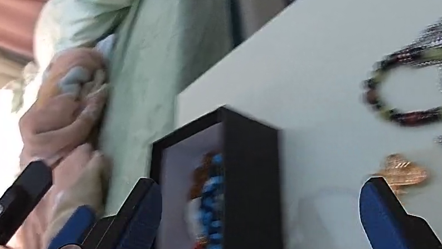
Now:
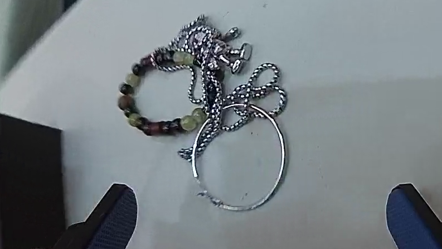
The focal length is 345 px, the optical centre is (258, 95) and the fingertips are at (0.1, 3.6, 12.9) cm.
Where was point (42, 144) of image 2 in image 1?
[262, 140]
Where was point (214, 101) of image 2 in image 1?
out of view
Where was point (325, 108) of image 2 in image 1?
out of view
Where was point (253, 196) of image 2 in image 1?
out of view
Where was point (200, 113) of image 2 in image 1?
out of view
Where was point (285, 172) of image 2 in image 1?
out of view
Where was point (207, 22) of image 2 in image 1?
out of view
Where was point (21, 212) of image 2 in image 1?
[243, 206]
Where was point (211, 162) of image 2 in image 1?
out of view
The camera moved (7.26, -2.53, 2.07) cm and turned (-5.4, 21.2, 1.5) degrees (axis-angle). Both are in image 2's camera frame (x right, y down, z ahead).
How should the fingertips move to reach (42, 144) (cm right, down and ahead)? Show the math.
Match in image 1: (262, 140)
Lens distortion: too large to triangulate
Depth by eye ≈ 21.8 cm
Right of the camera ≈ -16.1 cm
Down from the camera ≈ 3.6 cm
From the fingertips = (right, down, depth) - fingertips = (-16.1, 3.6, 21.8) - (0.1, 3.6, 12.9) = (-16.2, 0.0, 8.9) cm
Would closing now pinch that exact spot? no
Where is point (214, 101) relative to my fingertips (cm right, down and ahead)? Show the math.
Match in image 1: out of view, so can't triangulate
Depth by eye ≈ 17.4 cm
Right of the camera = (x - centre x) · depth / focal length = (214 - 258) · 17.4 / 345 = -2.2 cm
Down from the camera = (y - centre y) · depth / focal length = (101 - 95) · 17.4 / 345 = 0.3 cm
From the fingertips = (right, down, depth) - fingertips = (-2.2, 0.3, 17.4) - (0.1, 3.6, 12.9) = (-2.3, -3.3, 4.5) cm
Would closing now pinch that exact spot? no
